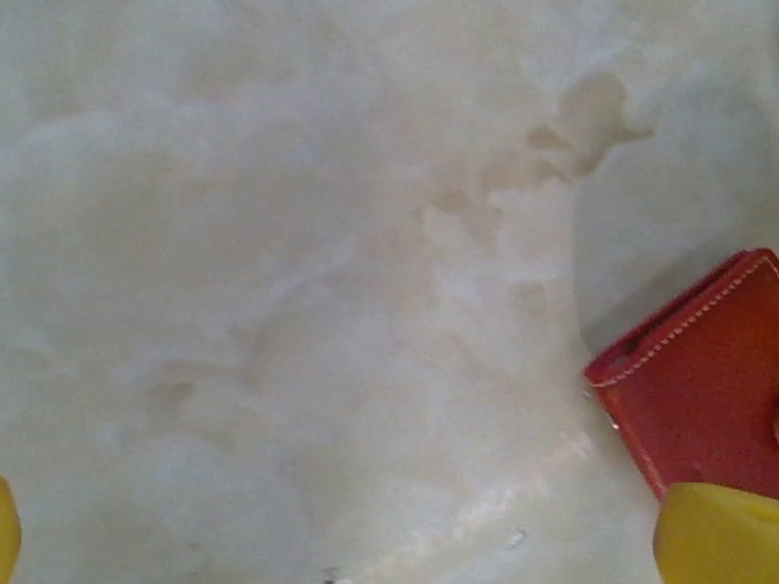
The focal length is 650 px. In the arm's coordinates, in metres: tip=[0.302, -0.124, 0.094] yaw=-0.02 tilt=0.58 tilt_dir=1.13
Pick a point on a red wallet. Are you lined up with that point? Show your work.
Red wallet: at (722, 391)
Where the gripper would land: (256, 426)
Offset right in the image ≈ 0.142 m
Offset up in the image ≈ 0.008 m
Image right, in the arm's axes = (cos(yaw), sin(yaw)) = (cos(-0.02), sin(-0.02)) = (1.000, -0.020)
Image up, in the arm's axes = (-sin(yaw), cos(yaw)) = (0.020, 1.000)
Move = offset right × image right + offset up × image up = 0.142 × (1.000, -0.020) + 0.008 × (0.020, 1.000) = (0.142, 0.005) m
Target = tip + move = (0.302, -0.124) + (0.142, 0.005) = (0.444, -0.119) m
Distance to move = √(0.142² + 0.005²) = 0.142 m
Lined up (within 0.02 m)? 0.142 ≥ 0.02, so no
